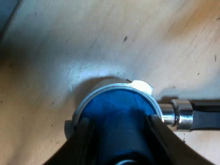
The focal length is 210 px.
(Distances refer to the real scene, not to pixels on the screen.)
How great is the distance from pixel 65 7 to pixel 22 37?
1.48 inches

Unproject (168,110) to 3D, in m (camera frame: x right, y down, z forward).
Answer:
(0.043, 0.018, 0.159)

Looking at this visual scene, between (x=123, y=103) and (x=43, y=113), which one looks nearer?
(x=123, y=103)

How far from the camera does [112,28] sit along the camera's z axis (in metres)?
0.16

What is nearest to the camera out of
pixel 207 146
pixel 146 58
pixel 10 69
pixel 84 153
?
pixel 84 153

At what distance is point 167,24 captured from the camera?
0.567 ft

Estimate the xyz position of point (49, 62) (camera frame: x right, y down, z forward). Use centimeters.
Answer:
(-4.7, -1.9, 15.5)

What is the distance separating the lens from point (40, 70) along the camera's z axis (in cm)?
15.4

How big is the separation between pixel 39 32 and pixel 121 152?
0.11 metres

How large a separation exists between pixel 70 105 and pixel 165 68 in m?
0.09

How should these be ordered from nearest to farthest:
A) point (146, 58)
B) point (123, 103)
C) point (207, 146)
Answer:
1. point (123, 103)
2. point (146, 58)
3. point (207, 146)

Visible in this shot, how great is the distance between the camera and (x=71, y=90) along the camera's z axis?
0.527 ft

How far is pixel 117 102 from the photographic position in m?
0.12

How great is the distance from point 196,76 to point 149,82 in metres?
0.04

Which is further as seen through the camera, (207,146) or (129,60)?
(207,146)

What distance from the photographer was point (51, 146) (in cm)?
16.2

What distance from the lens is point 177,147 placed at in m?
0.08

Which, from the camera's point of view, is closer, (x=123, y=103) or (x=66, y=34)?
(x=123, y=103)

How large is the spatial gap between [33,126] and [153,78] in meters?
0.10

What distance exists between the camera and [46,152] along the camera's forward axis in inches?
6.37

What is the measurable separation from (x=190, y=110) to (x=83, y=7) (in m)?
0.11

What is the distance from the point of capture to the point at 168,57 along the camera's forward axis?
0.18 metres

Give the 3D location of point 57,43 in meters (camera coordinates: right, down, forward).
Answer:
(-0.041, -0.033, 0.154)
